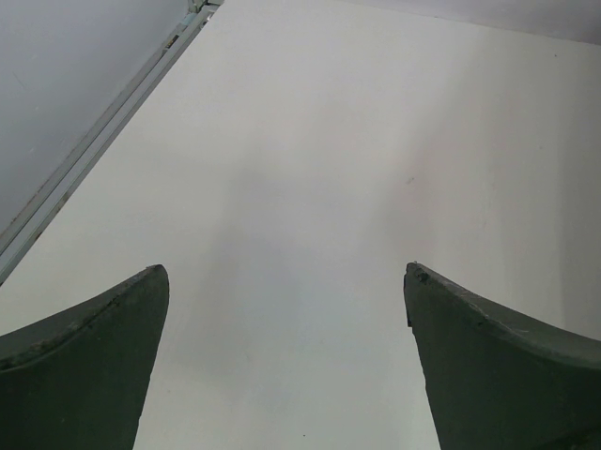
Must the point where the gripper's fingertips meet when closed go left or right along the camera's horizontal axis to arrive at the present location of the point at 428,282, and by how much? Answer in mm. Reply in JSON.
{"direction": "right", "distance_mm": 45}

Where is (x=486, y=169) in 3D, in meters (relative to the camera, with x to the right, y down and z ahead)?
(0.147, -0.044, 0.322)

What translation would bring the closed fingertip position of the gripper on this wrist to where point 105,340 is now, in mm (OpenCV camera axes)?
(-41, 9, -55)

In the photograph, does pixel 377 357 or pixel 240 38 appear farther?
pixel 240 38

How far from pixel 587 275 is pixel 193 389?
261 millimetres

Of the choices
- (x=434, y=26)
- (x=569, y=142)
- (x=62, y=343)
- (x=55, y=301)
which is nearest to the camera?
(x=62, y=343)

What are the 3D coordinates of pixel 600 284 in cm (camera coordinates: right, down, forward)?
(19.7, 3.9, 26.7)

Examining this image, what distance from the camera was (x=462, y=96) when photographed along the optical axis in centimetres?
37.2

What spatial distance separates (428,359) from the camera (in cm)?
12.6

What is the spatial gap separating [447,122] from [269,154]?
15.7 cm

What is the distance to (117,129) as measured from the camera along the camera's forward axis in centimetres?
34.0

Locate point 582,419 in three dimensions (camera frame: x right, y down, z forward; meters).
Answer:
(0.043, 0.030, 0.062)

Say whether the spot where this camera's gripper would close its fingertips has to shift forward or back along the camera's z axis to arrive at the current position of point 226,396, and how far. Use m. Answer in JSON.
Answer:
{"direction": "forward", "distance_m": 0.070}

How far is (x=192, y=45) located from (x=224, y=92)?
0.274ft

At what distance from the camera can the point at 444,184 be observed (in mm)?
311

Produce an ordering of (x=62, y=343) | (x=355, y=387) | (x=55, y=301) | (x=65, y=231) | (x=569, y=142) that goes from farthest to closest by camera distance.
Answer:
1. (x=569, y=142)
2. (x=65, y=231)
3. (x=55, y=301)
4. (x=355, y=387)
5. (x=62, y=343)

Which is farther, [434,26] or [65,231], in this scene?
[434,26]

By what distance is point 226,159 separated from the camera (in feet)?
1.044

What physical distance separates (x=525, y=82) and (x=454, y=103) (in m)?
0.083

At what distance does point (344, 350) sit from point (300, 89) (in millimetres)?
240

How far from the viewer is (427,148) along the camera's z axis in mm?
332

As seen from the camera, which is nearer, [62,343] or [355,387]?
[62,343]

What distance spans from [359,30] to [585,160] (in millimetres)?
249

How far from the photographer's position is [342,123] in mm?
347

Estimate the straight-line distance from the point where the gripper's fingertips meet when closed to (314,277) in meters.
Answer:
0.116

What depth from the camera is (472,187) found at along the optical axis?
311 millimetres

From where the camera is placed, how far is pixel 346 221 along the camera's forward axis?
289 millimetres
